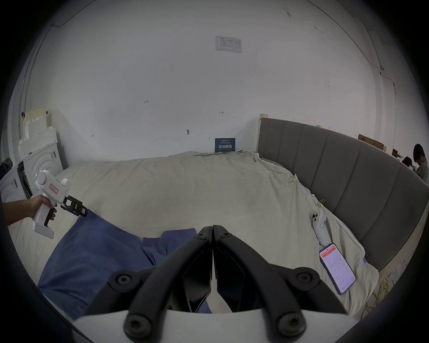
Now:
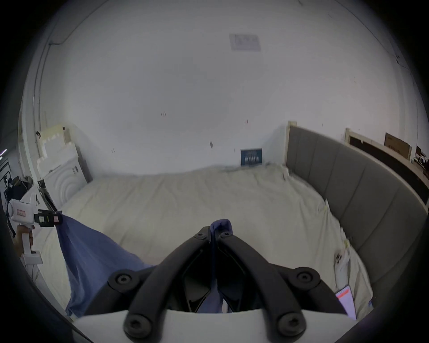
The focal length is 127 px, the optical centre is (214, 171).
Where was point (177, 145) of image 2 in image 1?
[155, 131]
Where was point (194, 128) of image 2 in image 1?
[173, 115]
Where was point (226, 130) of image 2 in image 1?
[202, 118]
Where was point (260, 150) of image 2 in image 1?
[233, 139]
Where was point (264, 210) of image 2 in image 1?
[236, 181]
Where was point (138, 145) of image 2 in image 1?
[118, 129]
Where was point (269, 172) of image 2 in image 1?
[241, 156]
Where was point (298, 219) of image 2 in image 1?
[269, 188]
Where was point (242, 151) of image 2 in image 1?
[216, 139]
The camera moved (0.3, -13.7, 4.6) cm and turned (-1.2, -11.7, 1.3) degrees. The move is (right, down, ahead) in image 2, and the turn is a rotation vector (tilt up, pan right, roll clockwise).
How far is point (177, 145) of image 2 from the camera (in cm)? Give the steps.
In image 1: (155, 131)
Lens distortion: too large to triangulate
Depth by eye ~ 96.6 cm
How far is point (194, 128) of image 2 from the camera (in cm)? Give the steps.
In image 1: (173, 115)
Lens distortion: too large to triangulate
Depth by eye ~ 90.7 cm
